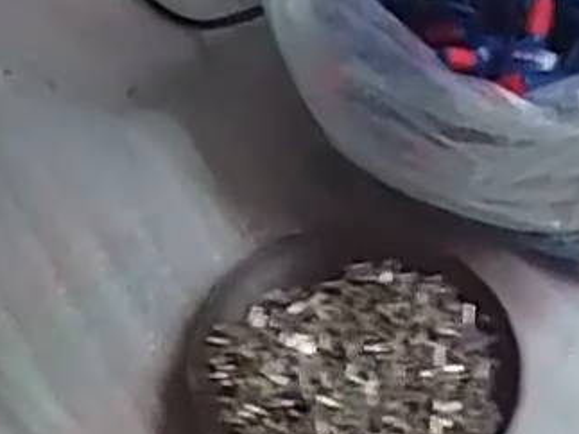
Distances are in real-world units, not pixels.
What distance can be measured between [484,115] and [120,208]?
5.77 inches

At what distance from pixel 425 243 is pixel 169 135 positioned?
117 mm

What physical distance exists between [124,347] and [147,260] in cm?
3.4

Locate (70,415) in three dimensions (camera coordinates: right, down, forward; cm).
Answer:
(-7.7, 7.0, 39.2)

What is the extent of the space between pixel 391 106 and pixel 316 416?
0.367 ft

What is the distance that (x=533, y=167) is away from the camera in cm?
38.5

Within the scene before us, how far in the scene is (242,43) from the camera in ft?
1.659

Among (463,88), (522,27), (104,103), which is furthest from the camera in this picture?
(104,103)

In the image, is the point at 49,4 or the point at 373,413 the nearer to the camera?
the point at 373,413

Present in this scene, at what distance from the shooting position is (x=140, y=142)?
0.451m

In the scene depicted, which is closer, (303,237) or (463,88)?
(463,88)

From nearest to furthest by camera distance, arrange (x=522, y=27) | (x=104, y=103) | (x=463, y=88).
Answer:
(x=463, y=88)
(x=522, y=27)
(x=104, y=103)

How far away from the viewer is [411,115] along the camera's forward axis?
0.380m

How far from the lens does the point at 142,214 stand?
42.1 cm

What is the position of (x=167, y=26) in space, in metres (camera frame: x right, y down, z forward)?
(-0.059, -0.092, 0.521)

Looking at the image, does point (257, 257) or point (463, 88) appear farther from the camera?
point (257, 257)

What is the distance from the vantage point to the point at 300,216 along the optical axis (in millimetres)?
428

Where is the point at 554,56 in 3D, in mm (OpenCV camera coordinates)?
(99, -60, 394)

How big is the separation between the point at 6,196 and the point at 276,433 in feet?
0.476

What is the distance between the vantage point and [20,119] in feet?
1.544

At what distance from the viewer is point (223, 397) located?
38.7 centimetres

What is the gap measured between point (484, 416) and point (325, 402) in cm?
5.6

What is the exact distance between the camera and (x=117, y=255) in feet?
1.373
